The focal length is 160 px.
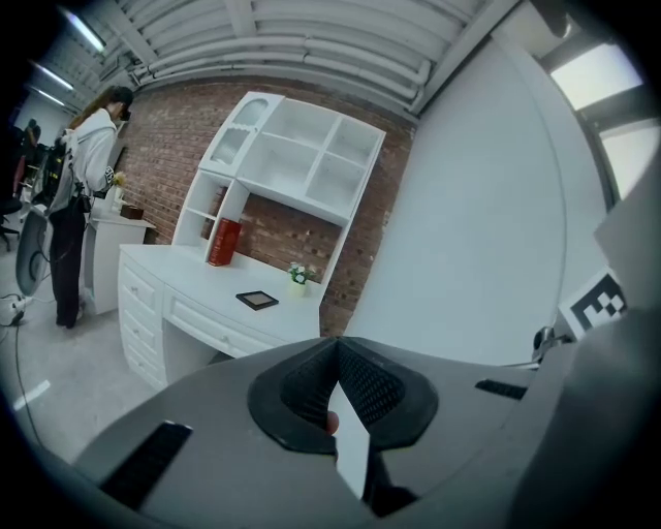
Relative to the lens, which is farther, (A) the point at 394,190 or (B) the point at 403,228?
(A) the point at 394,190

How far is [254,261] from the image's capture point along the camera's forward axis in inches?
38.88

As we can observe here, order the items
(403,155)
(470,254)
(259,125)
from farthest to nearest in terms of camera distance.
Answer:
(403,155), (259,125), (470,254)

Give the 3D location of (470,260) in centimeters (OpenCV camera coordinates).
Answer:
(40.7, -0.9, 37.8)

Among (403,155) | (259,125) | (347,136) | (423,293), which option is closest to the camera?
(423,293)

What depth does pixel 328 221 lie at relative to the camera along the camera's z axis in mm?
1028

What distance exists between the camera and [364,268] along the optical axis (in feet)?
3.760

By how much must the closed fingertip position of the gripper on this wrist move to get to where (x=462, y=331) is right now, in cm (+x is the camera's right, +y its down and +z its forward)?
(32.8, 12.4, 21.3)

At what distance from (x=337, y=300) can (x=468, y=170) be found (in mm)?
1075

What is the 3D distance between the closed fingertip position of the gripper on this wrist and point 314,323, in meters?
0.555

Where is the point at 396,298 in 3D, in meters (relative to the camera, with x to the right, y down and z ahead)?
(0.298, 0.164, 0.709)

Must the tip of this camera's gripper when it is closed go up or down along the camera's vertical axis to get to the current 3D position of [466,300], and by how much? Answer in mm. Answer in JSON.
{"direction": "down", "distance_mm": 47}

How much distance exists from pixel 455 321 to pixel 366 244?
84.5 centimetres

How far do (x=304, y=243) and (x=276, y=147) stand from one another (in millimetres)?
682

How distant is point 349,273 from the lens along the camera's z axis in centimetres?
113.8

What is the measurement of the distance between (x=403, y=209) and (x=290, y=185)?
2.559 feet

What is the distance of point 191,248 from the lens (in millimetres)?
818

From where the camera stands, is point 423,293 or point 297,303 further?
point 297,303

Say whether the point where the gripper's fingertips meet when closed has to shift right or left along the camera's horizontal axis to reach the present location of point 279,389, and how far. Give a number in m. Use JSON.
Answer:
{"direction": "left", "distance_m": 0.028}

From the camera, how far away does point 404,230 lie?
862mm

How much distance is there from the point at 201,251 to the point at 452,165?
60.20 inches

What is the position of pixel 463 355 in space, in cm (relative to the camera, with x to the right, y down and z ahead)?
(32.1, 22.9, 28.7)

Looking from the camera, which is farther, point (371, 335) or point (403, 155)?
point (403, 155)

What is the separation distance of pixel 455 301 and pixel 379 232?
2.727 ft

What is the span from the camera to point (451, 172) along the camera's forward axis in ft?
1.855

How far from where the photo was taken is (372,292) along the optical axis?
980 millimetres

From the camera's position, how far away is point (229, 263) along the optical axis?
2.992ft
